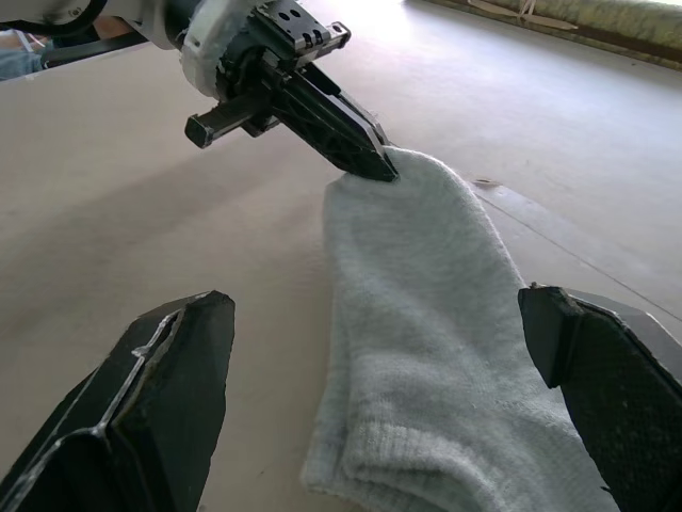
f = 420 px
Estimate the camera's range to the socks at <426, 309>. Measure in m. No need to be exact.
Approx. 0.17 m

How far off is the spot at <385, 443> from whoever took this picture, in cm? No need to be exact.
Approx. 13 cm

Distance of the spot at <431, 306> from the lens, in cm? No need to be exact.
Approx. 17 cm

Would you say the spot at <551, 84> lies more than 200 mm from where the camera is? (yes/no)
Yes

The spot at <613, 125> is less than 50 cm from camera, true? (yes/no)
Yes

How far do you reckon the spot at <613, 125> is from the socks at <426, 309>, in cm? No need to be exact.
Approx. 21 cm

